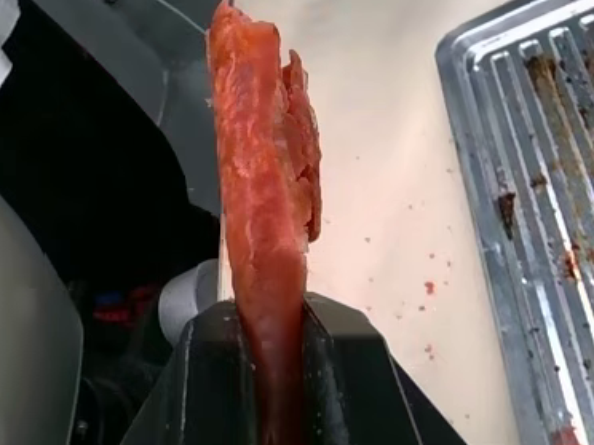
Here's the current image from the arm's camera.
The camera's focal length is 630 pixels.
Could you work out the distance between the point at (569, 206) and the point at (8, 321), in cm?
Roughly 24.3 cm.
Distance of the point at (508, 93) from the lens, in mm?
Estimated at 284 mm.
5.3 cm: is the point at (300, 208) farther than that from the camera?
yes
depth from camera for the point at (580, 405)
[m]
0.214 m, roughly.
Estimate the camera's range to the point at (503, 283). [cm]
It's 24.2 cm away.
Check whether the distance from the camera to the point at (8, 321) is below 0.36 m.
yes
